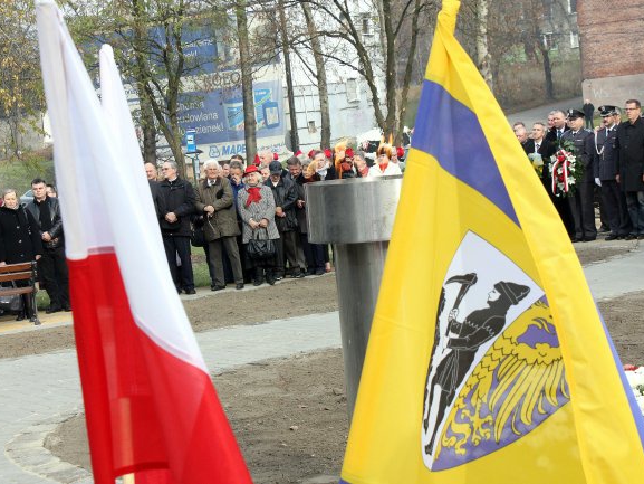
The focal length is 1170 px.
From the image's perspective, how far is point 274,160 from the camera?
20.2 m

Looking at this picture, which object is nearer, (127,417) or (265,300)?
(127,417)

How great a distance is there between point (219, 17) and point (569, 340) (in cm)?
2467

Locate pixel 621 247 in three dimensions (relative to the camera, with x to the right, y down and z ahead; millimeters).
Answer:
(4641, 87, 18221)

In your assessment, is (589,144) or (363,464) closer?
(363,464)

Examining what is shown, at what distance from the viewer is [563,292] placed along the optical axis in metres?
3.15

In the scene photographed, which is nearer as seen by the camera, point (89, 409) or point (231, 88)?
point (89, 409)

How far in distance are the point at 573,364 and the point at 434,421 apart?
1.47ft

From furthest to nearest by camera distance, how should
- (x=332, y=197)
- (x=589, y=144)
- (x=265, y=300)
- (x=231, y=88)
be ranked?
(x=231, y=88) → (x=589, y=144) → (x=265, y=300) → (x=332, y=197)

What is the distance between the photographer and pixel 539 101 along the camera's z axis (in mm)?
72848

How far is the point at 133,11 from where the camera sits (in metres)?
26.5

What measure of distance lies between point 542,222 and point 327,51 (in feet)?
123

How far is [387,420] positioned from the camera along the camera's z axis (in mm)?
3376

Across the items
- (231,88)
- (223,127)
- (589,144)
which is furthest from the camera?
(223,127)

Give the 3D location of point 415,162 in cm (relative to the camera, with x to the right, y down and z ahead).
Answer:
(27, -23, 338)

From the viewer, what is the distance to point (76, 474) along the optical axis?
7.38 m

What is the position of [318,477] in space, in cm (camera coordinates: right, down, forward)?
(-2, 136, 676)

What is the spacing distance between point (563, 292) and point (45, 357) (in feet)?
35.4

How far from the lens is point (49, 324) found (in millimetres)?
16660

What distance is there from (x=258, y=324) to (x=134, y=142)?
10238 mm

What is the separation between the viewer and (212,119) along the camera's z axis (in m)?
56.1

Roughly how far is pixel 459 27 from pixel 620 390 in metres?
28.8

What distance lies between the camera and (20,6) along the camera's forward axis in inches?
962
